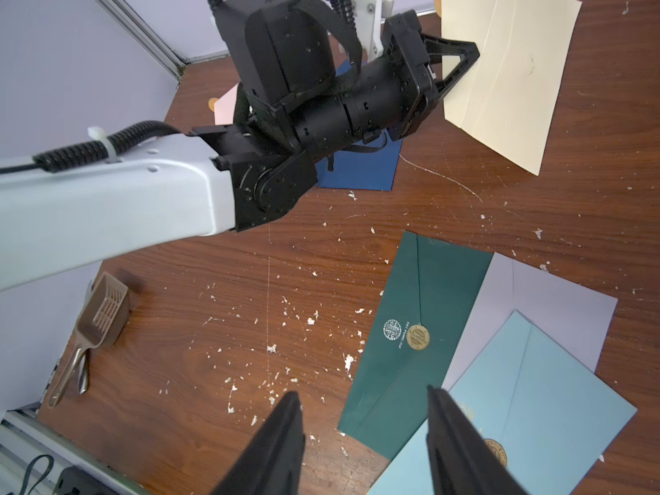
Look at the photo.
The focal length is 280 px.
Give me the side offset to the light blue envelope near (524, 407), measured from the fingertips. I need it in metres. right 0.160 m
How far does the TCP still need to travel forward to reach the level of the dark green envelope near (412, 325) in metres? approximately 0.190 m
Find the gripper-frame vertical offset from the pointing axis to the light blue envelope near (524, 407). I need it in metres. down 0.153 m
Determine if the dark green envelope near (412, 325) is positioned left of the end effector. Write 1 for yes and 0 for no. 0
Sideways move to line up with the navy envelope near (364, 167), please. I need it in metres. right 0.016 m
Quick one: fingertip distance to the lavender envelope near (546, 307) in metres? approximately 0.278 m
Give the along-axis distance from the fingertip plane to the light blue envelope near (524, 407). I need it in metres. approximately 0.108 m
How far must you still advance to be level with the navy envelope near (364, 167) in metres? approximately 0.382 m
